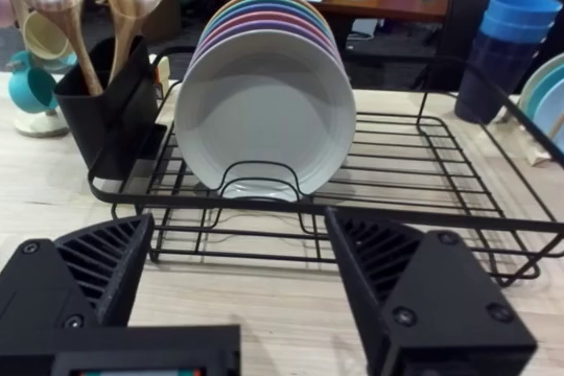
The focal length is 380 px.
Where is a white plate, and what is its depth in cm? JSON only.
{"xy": [265, 103], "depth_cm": 37.9}
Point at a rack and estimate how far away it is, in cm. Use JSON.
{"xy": [409, 181], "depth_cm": 44.8}
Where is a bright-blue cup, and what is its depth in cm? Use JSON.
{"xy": [507, 31], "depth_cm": 46.4}
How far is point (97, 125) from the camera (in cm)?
34.7
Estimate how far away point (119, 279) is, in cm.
14.1
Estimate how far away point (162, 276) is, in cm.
34.3
